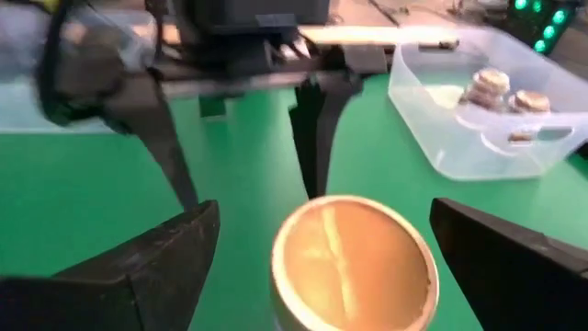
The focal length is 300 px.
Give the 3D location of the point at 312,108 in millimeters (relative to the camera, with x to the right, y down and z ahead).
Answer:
(13, -34, 183)

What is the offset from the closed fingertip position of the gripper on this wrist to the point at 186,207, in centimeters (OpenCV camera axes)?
(-6.5, 0.4, 4.5)

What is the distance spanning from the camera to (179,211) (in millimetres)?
249

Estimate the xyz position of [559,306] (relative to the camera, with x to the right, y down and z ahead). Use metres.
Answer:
(0.056, 0.030, 0.062)

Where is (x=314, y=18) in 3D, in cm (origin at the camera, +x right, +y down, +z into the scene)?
(0.9, -6.1, 12.5)

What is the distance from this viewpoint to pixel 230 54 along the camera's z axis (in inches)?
6.03

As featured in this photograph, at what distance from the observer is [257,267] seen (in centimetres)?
21.8

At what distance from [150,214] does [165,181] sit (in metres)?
0.04

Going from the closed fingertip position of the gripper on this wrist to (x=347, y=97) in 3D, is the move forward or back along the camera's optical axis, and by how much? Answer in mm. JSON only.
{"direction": "forward", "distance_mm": 67}

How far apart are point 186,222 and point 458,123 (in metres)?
0.26

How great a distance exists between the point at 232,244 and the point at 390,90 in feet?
0.96

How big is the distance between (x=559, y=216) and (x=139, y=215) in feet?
1.22

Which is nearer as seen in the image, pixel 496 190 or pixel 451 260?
pixel 451 260

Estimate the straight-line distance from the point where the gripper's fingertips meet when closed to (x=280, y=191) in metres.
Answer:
0.17

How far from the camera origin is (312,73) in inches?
7.15

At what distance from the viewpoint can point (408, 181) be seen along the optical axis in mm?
292

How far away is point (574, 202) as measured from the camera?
284mm

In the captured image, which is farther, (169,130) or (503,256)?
(169,130)

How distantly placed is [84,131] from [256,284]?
252 millimetres

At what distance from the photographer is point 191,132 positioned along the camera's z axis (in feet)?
1.07

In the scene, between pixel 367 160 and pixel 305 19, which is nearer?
pixel 305 19

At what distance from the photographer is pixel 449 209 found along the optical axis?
97mm

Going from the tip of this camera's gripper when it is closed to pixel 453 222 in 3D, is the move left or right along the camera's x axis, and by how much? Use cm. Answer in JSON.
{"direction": "right", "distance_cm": 4.1}

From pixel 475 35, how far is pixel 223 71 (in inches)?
15.68

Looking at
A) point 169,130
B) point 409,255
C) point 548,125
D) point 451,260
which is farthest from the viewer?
point 548,125

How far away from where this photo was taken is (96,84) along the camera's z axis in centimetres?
12.6

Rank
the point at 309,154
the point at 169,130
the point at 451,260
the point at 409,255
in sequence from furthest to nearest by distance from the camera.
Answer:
the point at 309,154, the point at 169,130, the point at 409,255, the point at 451,260
